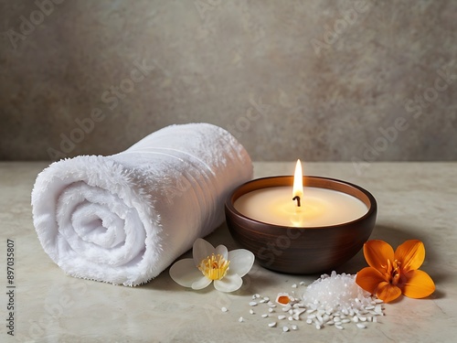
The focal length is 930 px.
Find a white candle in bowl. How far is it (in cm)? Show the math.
Position in the image: (301, 205)
Edges: (234, 203), (367, 208)
Size in the image = sqrt((367 - 234)^2 + (208 - 203)^2) = 133 px
Physical size ≈ 12.1 cm
Distance = focal length * physical size / size in the image = 930 * 12.1 / 133 = 84.6 cm
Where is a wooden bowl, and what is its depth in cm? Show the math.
Position in the image: (302, 239)
Edges: (228, 228), (369, 231)
Size in the image = sqrt((369 - 228)^2 + (231 - 228)^2) = 141 px
Physical size ≈ 12.0 cm
Distance = focal length * physical size / size in the image = 930 * 12.0 / 141 = 79.1 cm
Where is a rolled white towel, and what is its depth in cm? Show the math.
Position in the image: (138, 202)
Edges: (41, 244), (248, 155)
Size in the image = sqrt((248 - 41)^2 + (244 - 155)^2) = 225 px
Physical size ≈ 19.7 cm
Distance = focal length * physical size / size in the image = 930 * 19.7 / 225 = 81.4 cm
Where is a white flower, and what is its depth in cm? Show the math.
Position in the image: (213, 267)
Edges: (170, 271), (253, 262)
Size in the image = sqrt((253 - 170)^2 + (271 - 262)^2) = 83 px
Physical size ≈ 7.3 cm
Distance = focal length * physical size / size in the image = 930 * 7.3 / 83 = 81.8 cm
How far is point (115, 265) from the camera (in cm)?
80.8
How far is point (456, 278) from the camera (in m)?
0.818
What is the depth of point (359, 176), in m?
1.134
